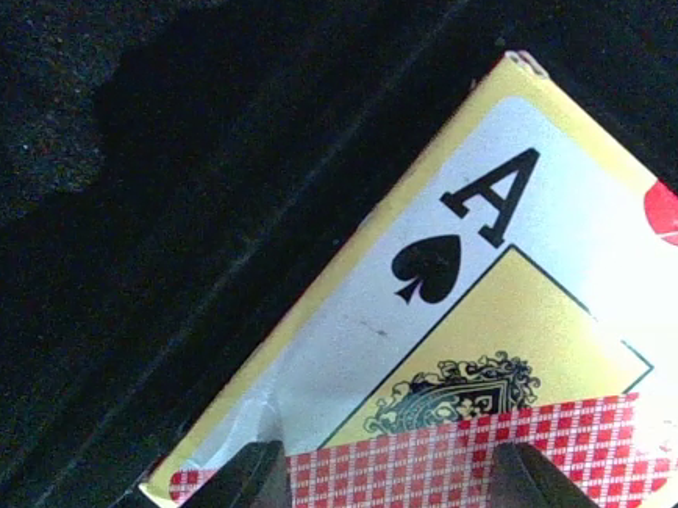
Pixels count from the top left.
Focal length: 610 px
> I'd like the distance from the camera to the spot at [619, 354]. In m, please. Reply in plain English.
0.086 m from the camera.
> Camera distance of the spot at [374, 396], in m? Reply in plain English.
Close to 0.093 m.
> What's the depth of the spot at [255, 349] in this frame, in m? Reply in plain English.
The spot at [255, 349] sits about 0.097 m away.
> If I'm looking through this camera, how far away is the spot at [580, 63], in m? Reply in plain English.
Looks like 0.093 m.
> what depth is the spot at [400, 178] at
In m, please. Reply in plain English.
0.087 m.
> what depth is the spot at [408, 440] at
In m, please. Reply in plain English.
Roughly 0.094 m.
